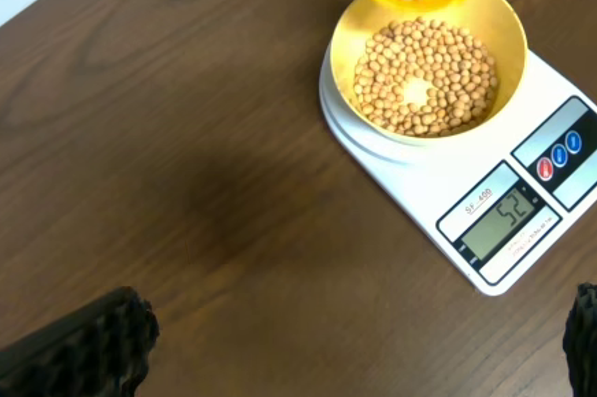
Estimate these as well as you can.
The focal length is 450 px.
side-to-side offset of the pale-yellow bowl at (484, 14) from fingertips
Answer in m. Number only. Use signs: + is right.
0.081

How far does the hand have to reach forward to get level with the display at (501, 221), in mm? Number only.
178

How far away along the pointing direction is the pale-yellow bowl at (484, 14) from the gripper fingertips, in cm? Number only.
24.0

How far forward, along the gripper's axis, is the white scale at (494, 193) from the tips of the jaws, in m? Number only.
0.190

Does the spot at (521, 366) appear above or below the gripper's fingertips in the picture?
below

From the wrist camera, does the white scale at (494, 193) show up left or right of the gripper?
right

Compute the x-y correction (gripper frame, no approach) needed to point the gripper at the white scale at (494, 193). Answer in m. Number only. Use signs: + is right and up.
0.089, -0.080

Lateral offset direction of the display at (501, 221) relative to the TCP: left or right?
right

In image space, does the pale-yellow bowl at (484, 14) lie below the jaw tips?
no

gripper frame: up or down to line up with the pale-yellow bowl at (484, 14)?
up

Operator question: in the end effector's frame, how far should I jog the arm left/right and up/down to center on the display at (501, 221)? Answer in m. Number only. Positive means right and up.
0.092, -0.094

